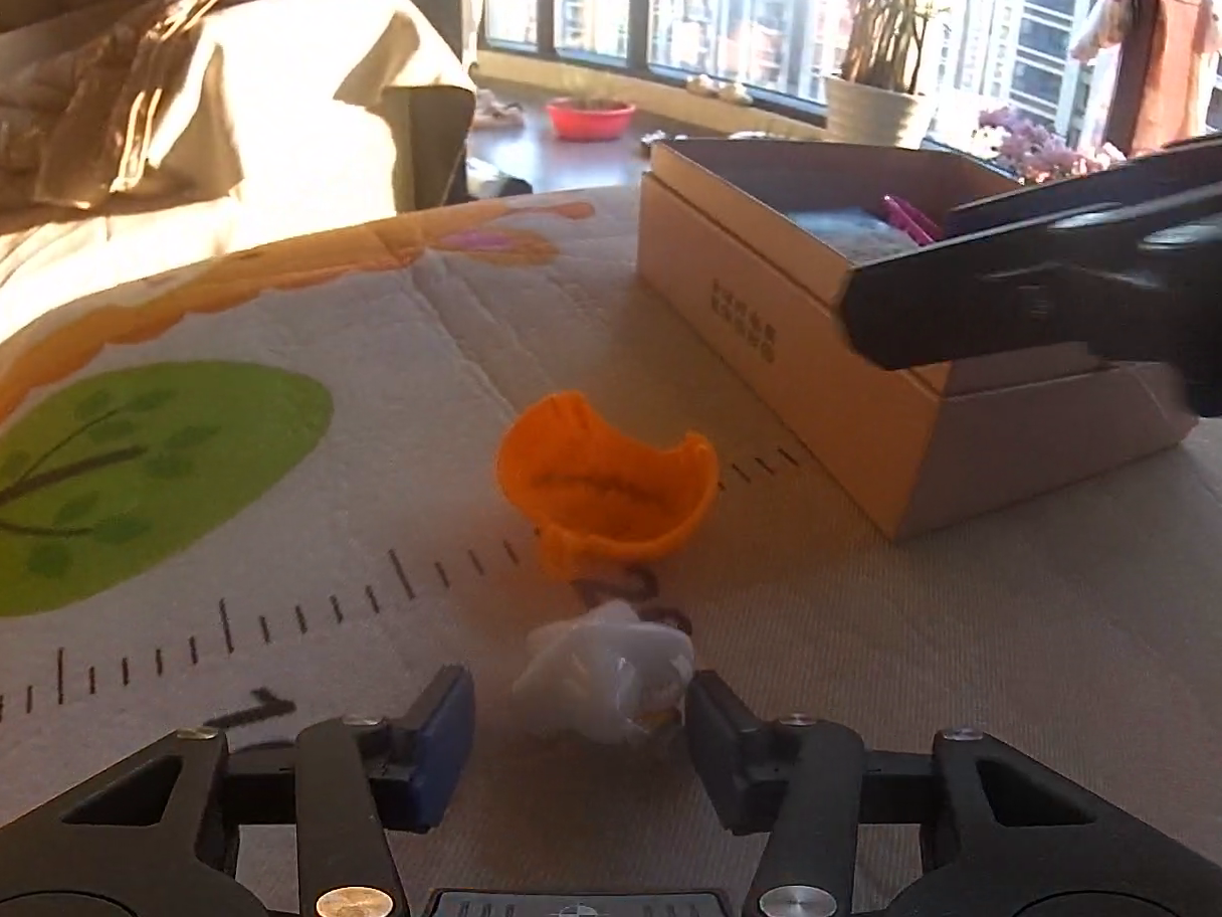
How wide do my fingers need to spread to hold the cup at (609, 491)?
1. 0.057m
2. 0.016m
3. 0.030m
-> 1
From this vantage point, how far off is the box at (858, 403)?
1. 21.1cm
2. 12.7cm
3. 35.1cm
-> 1
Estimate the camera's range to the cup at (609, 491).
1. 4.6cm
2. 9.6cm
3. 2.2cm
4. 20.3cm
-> 4
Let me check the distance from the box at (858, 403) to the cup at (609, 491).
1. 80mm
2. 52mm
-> 1
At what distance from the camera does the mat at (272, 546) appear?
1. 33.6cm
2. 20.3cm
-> 2
